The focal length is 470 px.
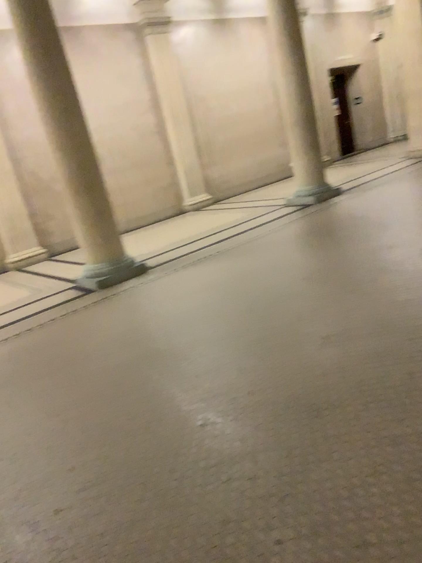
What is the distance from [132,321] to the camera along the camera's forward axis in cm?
439

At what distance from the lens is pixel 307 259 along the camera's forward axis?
4.86 meters

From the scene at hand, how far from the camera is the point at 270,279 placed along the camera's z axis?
4.55 meters

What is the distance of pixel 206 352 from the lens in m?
3.37

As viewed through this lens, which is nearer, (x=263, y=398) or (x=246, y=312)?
(x=263, y=398)

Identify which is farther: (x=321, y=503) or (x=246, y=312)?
(x=246, y=312)

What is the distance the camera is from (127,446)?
2447 millimetres

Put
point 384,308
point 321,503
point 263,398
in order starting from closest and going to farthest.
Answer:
point 321,503
point 263,398
point 384,308

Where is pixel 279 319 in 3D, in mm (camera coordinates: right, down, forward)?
(534, 336, 3613)

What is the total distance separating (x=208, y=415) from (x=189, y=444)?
0.80ft

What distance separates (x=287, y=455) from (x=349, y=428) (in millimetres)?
320

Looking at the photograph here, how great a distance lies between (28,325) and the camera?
4.92 meters

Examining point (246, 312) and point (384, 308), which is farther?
point (246, 312)

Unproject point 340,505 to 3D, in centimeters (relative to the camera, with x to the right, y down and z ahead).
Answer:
(49, 87, 177)

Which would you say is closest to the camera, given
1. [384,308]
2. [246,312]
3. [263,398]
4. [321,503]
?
[321,503]

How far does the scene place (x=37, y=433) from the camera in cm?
279

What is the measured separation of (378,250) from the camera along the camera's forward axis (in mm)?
4582

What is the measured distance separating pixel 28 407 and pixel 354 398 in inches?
83.1

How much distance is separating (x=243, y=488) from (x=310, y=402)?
652mm

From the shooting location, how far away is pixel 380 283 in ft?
12.4

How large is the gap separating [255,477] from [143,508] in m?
0.50

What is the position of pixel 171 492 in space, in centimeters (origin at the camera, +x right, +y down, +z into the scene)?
(-17, 95, 205)

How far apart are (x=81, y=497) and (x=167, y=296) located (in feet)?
9.19
